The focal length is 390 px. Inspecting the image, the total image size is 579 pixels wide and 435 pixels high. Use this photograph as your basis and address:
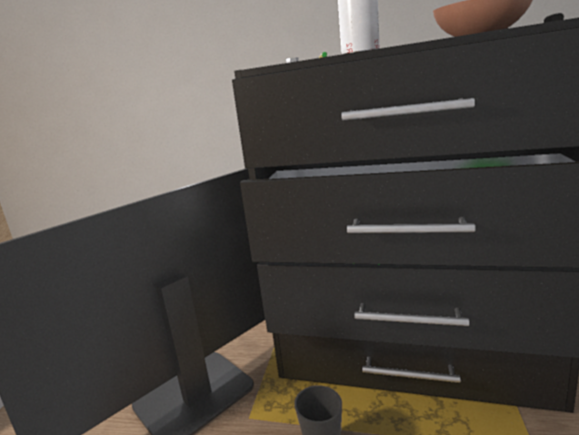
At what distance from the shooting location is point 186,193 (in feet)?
2.366

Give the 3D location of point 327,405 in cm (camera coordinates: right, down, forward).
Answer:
(6.2, 31.8, 67.7)

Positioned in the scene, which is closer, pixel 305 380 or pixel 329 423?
pixel 329 423

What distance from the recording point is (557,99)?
50.2 cm

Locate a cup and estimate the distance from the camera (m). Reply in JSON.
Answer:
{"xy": [320, 432], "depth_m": 0.614}

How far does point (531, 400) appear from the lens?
2.336 feet

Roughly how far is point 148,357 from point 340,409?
0.359 metres

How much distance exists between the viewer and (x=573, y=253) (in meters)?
0.535

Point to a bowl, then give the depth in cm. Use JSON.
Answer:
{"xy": [484, 13], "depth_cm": 55.8}

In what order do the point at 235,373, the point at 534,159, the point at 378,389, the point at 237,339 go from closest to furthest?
the point at 534,159, the point at 378,389, the point at 235,373, the point at 237,339

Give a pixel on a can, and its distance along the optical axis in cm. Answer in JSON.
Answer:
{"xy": [358, 13], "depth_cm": 64.9}

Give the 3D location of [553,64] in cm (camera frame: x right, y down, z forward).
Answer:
(31.5, -18.4, 48.9)

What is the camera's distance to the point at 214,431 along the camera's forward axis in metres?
0.731

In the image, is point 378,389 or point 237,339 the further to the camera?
point 237,339

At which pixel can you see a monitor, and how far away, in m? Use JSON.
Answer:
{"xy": [117, 316], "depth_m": 0.665}

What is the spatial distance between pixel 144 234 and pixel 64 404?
1.003 ft

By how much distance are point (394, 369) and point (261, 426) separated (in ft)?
0.881

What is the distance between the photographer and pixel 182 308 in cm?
72.6

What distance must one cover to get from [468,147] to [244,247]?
480mm

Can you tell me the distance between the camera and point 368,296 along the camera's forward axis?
2.123 ft

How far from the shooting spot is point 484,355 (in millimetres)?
702
